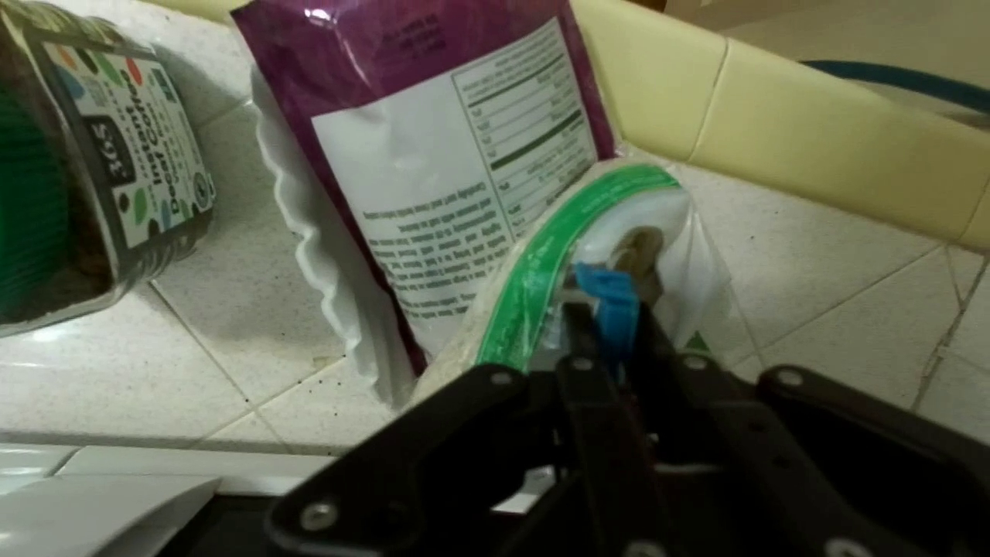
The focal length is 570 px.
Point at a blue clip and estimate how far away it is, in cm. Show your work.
Location: (606, 285)
Edges: (596, 316), (639, 301)
Apparent size = sqrt((639 - 596)**2 + (316 - 301)**2) = 46 px
Actual size ~ 1.2 cm
Depth = focal length * actual size / apparent size = 570 * 1.2 / 46 = 14.9 cm
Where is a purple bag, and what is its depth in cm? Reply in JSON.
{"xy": [438, 97], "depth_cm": 17.3}
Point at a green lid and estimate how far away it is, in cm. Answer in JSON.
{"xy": [32, 176], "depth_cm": 12.2}
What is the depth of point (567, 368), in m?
0.12
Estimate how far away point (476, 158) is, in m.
0.18
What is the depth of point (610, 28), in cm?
23.1
